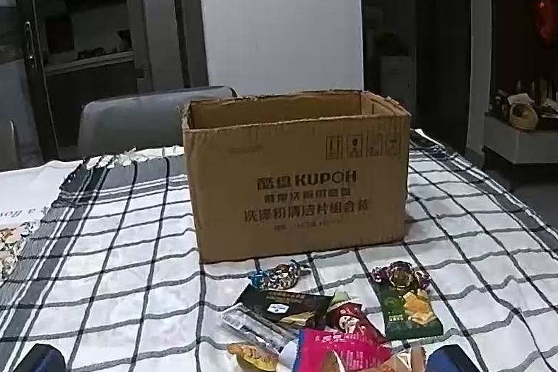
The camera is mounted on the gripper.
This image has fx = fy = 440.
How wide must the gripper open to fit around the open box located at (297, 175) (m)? 0.23
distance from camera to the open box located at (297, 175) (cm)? 43
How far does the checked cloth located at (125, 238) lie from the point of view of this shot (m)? 0.55
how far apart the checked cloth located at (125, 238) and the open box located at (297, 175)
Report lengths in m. 0.25
